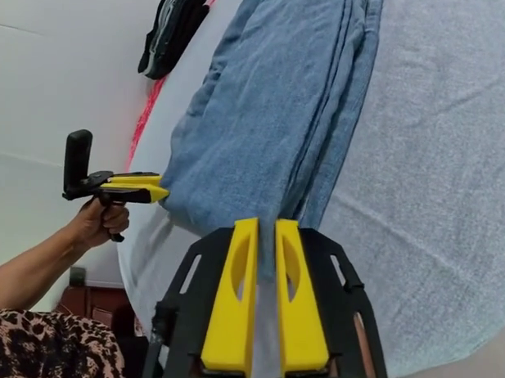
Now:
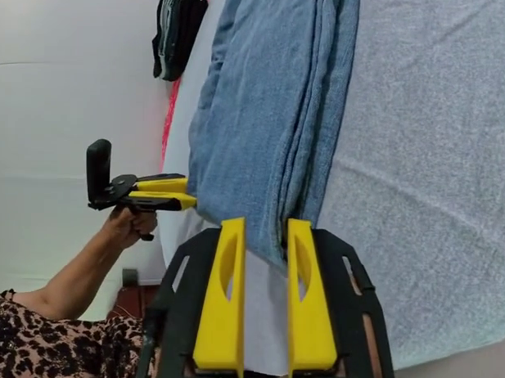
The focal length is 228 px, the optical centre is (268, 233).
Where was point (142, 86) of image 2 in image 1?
[123, 79]
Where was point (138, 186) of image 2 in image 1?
[112, 179]
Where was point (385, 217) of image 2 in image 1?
[376, 252]
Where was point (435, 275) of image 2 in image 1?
[417, 304]
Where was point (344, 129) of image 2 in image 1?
[346, 169]
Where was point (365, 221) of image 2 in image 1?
[357, 253]
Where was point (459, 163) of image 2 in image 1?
[445, 215]
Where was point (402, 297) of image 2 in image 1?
[386, 321]
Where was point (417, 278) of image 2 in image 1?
[401, 306]
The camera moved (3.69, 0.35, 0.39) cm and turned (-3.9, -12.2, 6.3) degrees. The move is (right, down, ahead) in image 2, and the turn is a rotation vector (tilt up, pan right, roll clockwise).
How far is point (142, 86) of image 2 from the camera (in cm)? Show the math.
In image 1: (123, 79)
Lens distortion: too large to triangulate
Depth ≈ 83.6 cm
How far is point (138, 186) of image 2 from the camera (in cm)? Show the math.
In image 1: (112, 179)
Lens distortion: too large to triangulate
Depth ≈ 34.9 cm
